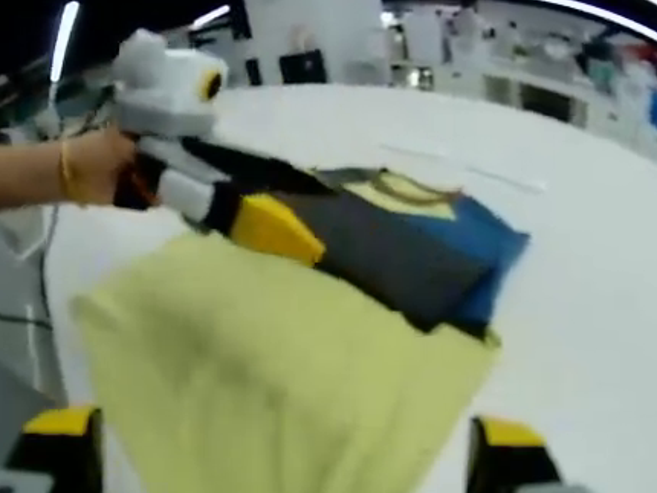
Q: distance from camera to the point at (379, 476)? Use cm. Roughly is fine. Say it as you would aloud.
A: fifteen centimetres
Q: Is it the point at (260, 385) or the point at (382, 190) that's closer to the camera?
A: the point at (260, 385)
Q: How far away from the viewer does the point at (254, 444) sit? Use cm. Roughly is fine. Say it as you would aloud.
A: seventeen centimetres
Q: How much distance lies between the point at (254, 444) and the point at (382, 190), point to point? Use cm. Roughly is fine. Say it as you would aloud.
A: thirty-three centimetres
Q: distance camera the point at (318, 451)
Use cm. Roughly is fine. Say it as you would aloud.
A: sixteen centimetres
